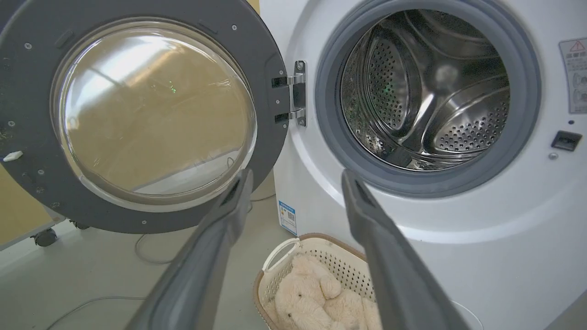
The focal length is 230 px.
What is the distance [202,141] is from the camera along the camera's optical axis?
1.272 ft

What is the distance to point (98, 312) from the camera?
1.813 feet

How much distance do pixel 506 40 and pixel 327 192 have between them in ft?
1.299

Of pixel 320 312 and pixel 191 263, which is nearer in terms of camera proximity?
pixel 191 263

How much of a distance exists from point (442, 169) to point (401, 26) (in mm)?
478

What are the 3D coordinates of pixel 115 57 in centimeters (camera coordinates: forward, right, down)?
(29.6, -24.1, -14.5)

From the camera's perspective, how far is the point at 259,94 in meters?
0.428

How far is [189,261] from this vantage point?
2.49 inches

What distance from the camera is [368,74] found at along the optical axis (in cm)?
75.7

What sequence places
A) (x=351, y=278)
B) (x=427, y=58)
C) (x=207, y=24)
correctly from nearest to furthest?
1. (x=207, y=24)
2. (x=351, y=278)
3. (x=427, y=58)

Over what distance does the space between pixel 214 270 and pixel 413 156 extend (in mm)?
796

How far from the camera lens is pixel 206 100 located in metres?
0.363

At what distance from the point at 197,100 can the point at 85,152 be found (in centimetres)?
18.1

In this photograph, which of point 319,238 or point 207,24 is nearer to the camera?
point 207,24

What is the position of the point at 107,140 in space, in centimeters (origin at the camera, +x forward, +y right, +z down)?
(32.8, -27.6, -3.4)

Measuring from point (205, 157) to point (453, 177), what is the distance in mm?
417

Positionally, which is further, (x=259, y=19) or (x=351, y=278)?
(x=351, y=278)

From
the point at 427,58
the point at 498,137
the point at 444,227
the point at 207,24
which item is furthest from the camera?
the point at 427,58

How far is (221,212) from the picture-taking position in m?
0.083

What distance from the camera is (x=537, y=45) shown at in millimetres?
235

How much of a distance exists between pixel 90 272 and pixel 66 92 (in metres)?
0.652

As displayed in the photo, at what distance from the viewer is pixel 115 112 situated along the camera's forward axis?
0.319 m

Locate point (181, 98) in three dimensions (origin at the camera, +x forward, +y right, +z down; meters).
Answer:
(0.348, -0.173, -0.101)
